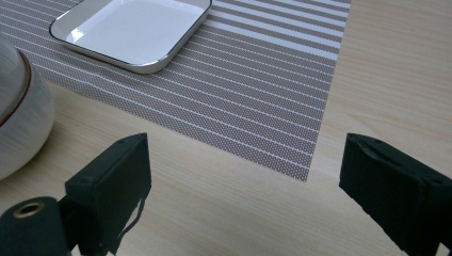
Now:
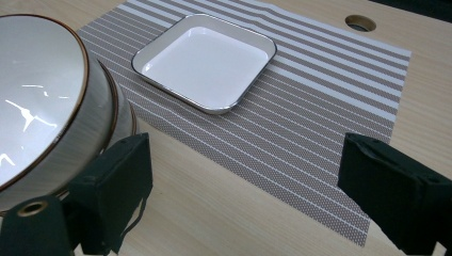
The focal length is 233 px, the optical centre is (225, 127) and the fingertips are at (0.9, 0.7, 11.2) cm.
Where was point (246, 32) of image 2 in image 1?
out of view
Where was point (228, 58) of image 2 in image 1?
[161, 18]
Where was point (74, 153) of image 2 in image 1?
out of view
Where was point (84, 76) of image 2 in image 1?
out of view
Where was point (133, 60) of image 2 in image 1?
[52, 28]
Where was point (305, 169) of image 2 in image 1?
[248, 116]
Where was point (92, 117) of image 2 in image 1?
out of view
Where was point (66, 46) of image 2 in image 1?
out of view
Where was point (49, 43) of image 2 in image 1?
out of view
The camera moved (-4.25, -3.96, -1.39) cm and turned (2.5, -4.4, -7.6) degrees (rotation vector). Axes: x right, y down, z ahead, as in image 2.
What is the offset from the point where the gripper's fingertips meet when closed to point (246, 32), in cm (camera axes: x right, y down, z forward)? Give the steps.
Match in image 1: out of view, so can't triangulate
Estimated depth ≈ 33.0 cm
Right of the camera = (x - centre x) * depth / focal length = (246 - 225) * 33.0 / 233 = 3.0 cm
Down from the camera = (y - centre y) * depth / focal length = (32 - 127) * 33.0 / 233 = -13.5 cm
From the fingertips = (right, down, depth) - fingertips = (3.0, -13.5, 33.0) - (0.9, 0.7, 11.2) = (2.1, -14.2, 21.8) cm
Is that point where the fingertips would close? no
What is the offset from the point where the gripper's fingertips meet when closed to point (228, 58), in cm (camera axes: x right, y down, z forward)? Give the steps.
Match in image 1: (161, 18)
Lens distortion: small
With the camera's turn undone = (161, 18) rotated by (-2.5, 4.4, 7.6) degrees = (195, 26)
Parallax in x = 195 - 228 = -33 px
Pixels from centre = 195 - 225 = -30 px
Depth = (focal length * move right - pixels from centre * move ahead) / parallax = (233 * (-4.25) - (-30) * (-1.39)) / (-33) = (-990.25 - 41.7) / (-33) = -1031.95 / (-33) = 31.3 cm
Right of the camera ≈ 0.4 cm
Down from the camera ≈ -9.4 cm
From the fingertips = (right, down, depth) - fingertips = (0.4, -9.4, 31.3) - (0.9, 0.7, 11.2) = (-0.5, -10.1, 20.1) cm
Is that point where the fingertips would close? no
